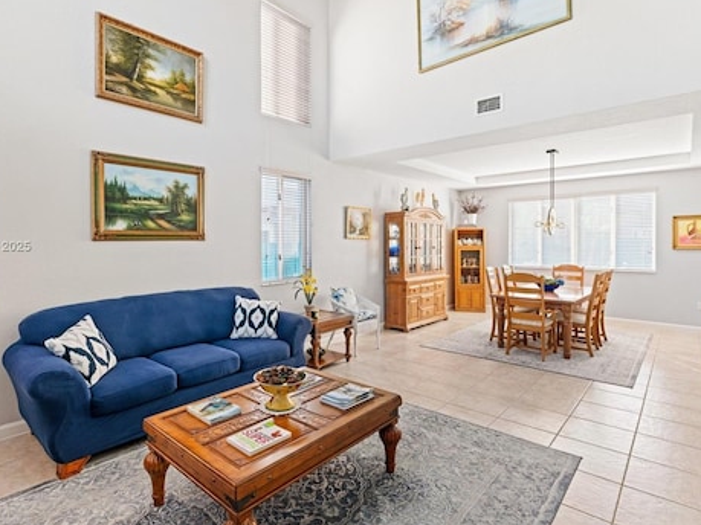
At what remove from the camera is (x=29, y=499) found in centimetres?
210

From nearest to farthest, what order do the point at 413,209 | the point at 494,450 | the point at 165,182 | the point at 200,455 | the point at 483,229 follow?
the point at 200,455
the point at 494,450
the point at 165,182
the point at 413,209
the point at 483,229

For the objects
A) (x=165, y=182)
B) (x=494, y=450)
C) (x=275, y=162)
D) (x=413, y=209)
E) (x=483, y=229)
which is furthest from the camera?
(x=483, y=229)

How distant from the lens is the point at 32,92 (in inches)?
111

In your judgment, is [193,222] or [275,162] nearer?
[193,222]

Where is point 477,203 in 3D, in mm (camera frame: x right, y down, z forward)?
(2587, -1241, 8413)

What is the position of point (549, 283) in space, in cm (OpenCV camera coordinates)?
(251, 25, 529)

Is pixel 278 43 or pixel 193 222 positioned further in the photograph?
pixel 278 43

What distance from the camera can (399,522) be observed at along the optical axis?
203 centimetres

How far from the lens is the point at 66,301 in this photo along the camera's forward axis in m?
3.07

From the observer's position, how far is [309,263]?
5.23 meters

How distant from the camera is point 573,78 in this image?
11.8ft

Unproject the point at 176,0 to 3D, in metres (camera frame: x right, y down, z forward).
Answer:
(-1.72, -2.58, 3.70)

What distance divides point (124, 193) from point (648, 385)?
519 centimetres

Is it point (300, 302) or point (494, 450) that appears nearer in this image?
point (494, 450)

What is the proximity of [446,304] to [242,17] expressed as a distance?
570 cm

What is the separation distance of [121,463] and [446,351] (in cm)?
376

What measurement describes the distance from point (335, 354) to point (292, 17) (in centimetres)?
428

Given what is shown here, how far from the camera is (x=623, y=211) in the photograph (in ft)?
23.3

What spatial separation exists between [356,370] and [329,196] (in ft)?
7.87

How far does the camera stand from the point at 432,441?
9.37 feet

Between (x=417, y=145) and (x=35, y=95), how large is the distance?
3664 millimetres

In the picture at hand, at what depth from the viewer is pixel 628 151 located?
590cm
